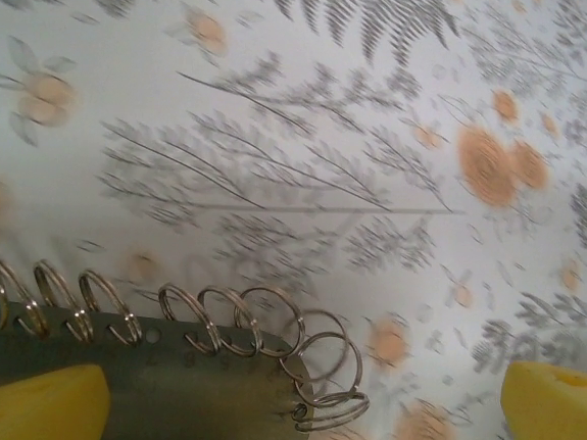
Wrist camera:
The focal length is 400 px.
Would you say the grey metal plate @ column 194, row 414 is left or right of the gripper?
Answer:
Left.
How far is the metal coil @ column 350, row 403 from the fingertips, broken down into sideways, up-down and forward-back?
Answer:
Right 1.6 centimeters, down 3.6 centimeters, forward 2.5 centimeters.
